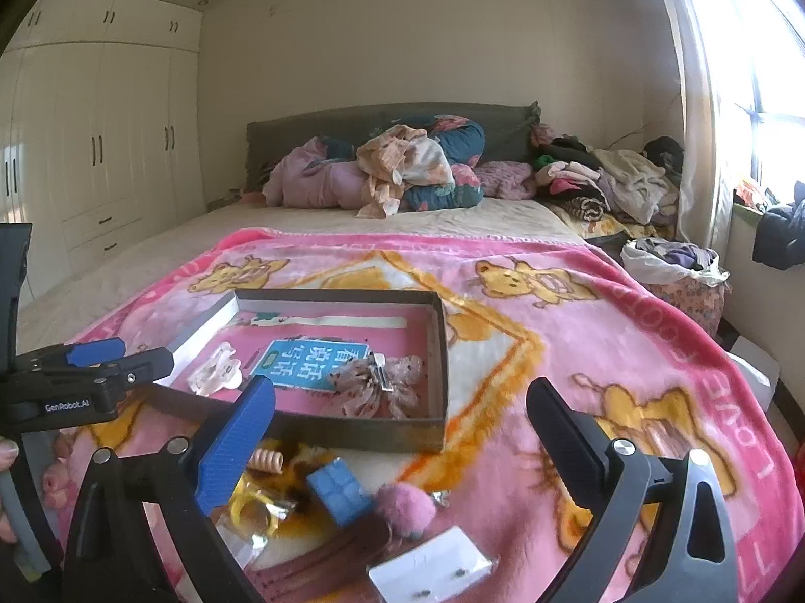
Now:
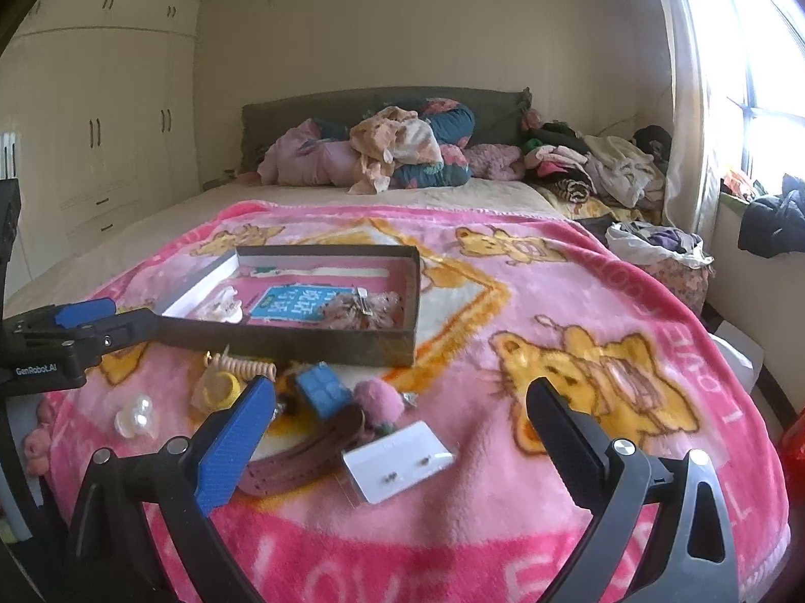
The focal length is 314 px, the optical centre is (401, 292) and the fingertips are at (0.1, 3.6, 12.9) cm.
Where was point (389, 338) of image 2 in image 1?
[416, 427]
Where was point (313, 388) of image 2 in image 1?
[327, 491]
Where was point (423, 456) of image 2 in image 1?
[459, 567]
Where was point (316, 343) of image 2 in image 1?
[328, 428]
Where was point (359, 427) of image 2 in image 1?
[386, 543]
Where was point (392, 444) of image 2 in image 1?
[424, 557]
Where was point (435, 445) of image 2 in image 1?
[472, 555]
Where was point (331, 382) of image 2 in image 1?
[349, 484]
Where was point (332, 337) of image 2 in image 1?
[347, 423]
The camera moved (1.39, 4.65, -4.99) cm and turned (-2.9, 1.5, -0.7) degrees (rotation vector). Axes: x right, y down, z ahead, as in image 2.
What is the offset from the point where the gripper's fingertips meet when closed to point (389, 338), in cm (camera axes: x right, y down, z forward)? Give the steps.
Match in image 1: (416, 427)
Lens distortion: too large to triangulate
Depth ~ 26.1 cm
Right of the camera = (x - centre x) * depth / focal length = (389 - 401) * 26.1 / 314 = -1.0 cm
Down from the camera = (y - centre y) * depth / focal length = (338 - 292) * 26.1 / 314 = 3.8 cm
Offset = (right, down, depth) - fingertips = (-1.0, 3.8, 26.1) - (0.1, 3.6, 12.9) = (-1.1, 0.2, 13.2) cm
If I closed now, would that point be between the fingertips? no
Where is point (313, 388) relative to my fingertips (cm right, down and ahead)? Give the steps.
Match in image 1: (327, 491)
Lens distortion: too large to triangulate
Depth ~ 22.2 cm
Right of the camera ~ -6.6 cm
Down from the camera ~ 7.2 cm
Offset = (right, down, depth) - fingertips = (-6.6, 7.2, 22.2) - (0.1, 3.6, 12.9) = (-6.7, 3.6, 9.3) cm
If I closed now, would that point be between the fingertips? no
